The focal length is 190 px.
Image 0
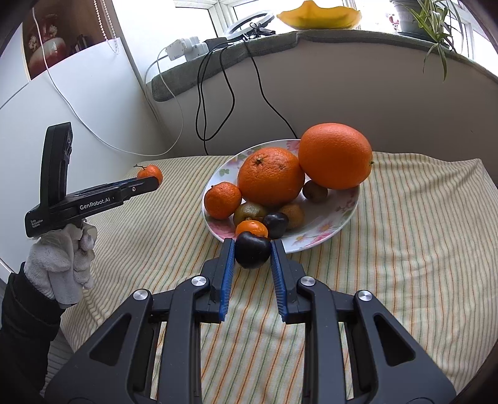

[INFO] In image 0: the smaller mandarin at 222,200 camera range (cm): 18.3
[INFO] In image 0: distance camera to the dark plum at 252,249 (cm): 11.5
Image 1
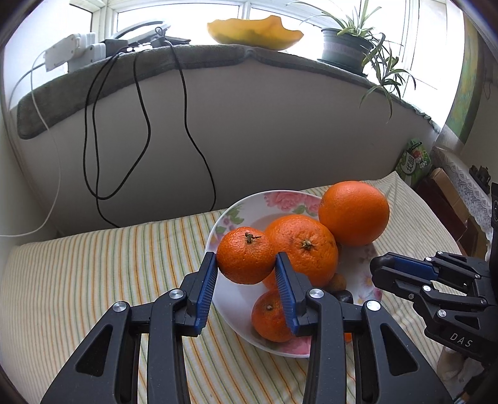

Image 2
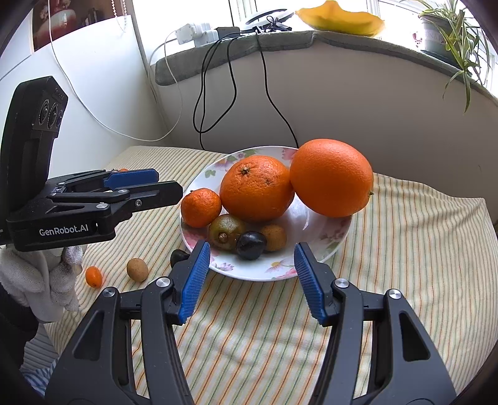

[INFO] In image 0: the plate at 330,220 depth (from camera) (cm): 16.7
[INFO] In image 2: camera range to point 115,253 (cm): 20.4
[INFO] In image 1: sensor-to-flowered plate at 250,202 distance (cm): 21.1
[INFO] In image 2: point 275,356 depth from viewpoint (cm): 11.0
